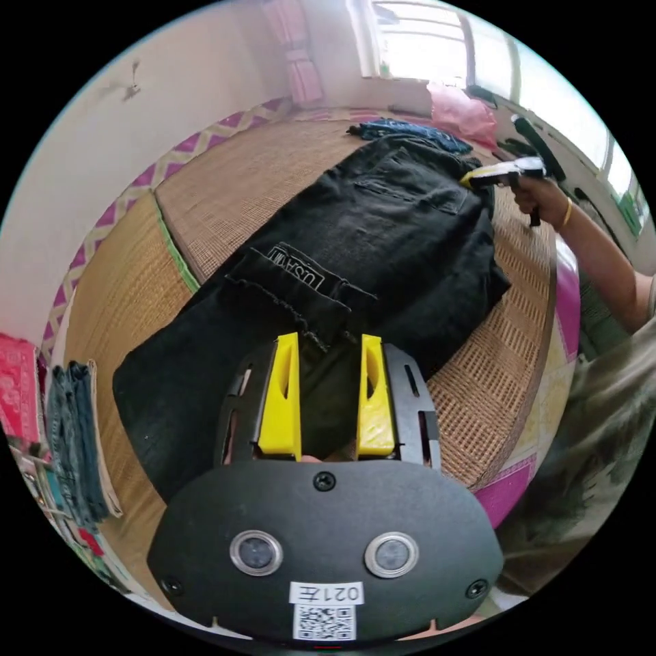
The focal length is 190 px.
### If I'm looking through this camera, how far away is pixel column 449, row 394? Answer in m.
About 0.228 meters from the camera.

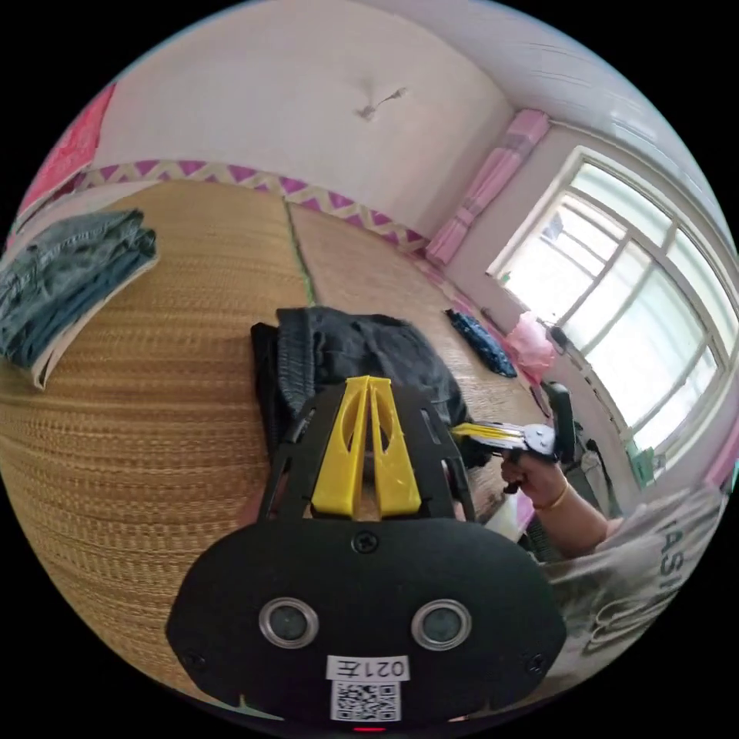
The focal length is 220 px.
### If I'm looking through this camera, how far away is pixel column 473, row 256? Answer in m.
About 2.193 meters from the camera.

